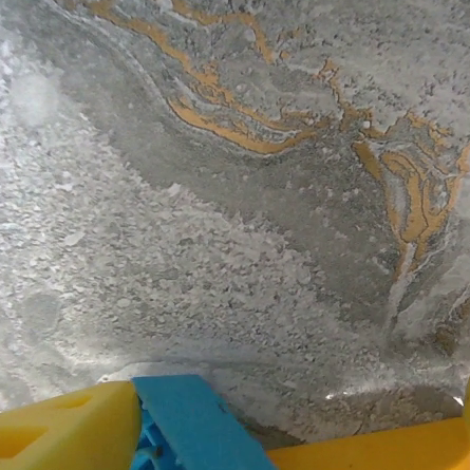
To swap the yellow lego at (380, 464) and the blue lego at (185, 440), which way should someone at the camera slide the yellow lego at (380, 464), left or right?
left

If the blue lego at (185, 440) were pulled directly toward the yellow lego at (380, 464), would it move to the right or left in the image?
right

